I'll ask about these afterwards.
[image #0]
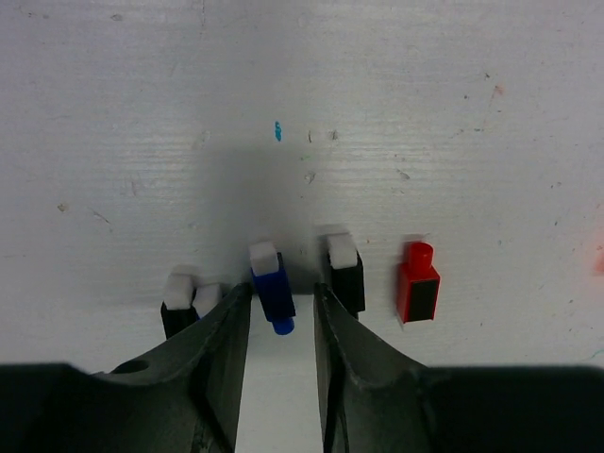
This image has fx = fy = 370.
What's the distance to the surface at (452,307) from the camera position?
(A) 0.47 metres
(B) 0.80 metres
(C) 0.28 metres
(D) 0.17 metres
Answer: (D)
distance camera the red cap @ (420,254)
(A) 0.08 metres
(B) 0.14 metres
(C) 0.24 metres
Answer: (B)
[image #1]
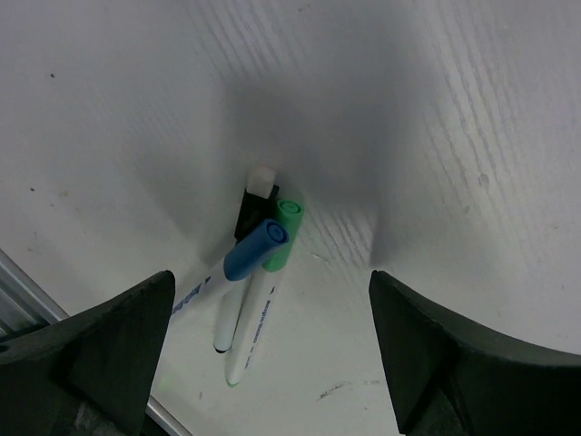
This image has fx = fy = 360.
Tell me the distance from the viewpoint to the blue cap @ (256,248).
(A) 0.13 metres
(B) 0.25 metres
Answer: (A)
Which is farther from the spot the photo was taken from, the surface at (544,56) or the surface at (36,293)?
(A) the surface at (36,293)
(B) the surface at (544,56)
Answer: (A)
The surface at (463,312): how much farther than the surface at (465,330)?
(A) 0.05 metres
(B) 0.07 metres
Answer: (B)
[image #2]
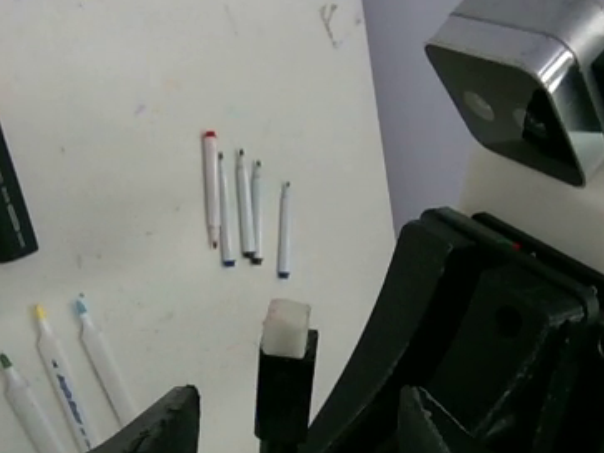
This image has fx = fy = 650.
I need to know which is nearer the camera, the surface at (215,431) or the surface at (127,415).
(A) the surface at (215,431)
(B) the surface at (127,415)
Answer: (B)
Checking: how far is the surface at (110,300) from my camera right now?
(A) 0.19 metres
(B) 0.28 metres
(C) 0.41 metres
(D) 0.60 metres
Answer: (C)
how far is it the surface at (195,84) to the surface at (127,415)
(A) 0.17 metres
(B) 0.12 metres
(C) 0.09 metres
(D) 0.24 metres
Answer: (D)
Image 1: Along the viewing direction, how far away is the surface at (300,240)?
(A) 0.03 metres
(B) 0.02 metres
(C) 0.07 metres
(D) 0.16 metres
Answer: (D)
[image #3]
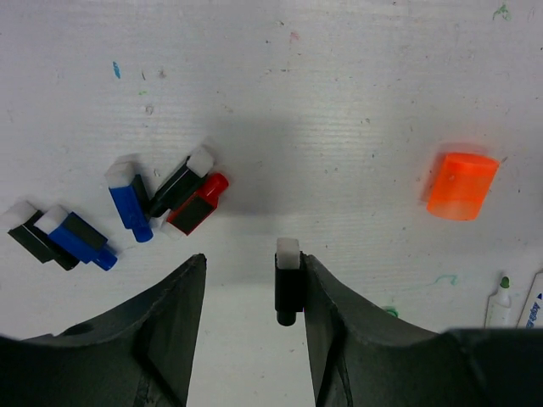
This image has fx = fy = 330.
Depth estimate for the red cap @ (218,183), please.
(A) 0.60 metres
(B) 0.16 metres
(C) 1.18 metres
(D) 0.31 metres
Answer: (B)
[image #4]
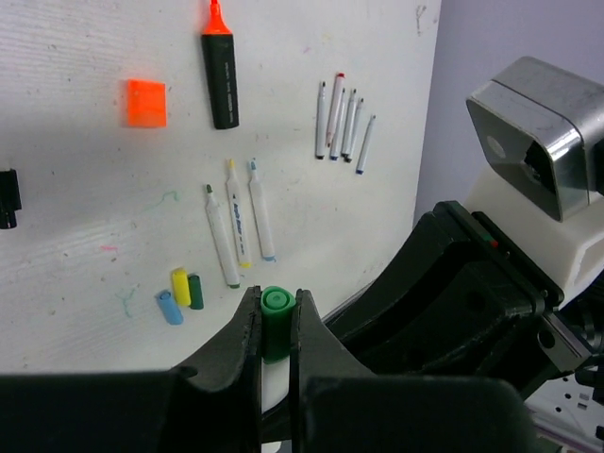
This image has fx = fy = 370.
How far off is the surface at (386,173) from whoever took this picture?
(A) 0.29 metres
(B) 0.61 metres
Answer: (B)
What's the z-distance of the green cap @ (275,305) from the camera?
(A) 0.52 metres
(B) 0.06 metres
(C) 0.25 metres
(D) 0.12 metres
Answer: (D)
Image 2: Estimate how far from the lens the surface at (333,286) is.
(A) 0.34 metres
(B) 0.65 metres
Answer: (B)
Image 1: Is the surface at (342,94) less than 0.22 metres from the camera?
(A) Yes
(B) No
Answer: (A)
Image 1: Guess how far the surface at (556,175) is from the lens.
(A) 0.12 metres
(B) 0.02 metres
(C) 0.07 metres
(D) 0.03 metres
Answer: (A)
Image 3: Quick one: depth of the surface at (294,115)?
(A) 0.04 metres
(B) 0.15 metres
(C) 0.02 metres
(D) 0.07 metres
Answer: (B)
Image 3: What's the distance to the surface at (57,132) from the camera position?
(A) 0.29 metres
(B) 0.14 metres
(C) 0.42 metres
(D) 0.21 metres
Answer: (B)
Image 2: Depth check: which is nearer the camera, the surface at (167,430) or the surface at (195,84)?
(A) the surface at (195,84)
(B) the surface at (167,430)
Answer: (B)
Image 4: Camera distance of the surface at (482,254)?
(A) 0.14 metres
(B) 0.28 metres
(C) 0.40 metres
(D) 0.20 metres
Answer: (A)
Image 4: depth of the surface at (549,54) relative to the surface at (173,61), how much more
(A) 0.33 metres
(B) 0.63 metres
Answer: (A)
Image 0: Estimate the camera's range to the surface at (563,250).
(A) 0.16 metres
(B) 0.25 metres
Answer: (A)
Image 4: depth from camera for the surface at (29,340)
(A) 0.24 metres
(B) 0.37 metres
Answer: (A)
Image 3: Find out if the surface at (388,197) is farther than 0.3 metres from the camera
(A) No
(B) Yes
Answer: (A)
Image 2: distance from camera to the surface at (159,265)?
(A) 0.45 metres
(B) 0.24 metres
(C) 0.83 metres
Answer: (A)
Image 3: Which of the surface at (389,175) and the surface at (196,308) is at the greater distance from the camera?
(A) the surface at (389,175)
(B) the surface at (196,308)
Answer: (A)
